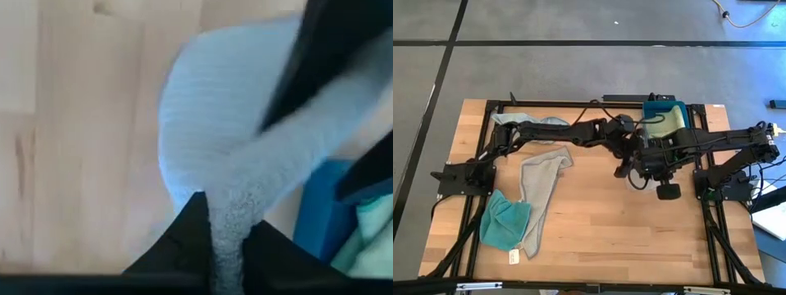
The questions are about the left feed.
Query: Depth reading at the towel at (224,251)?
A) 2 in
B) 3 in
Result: B
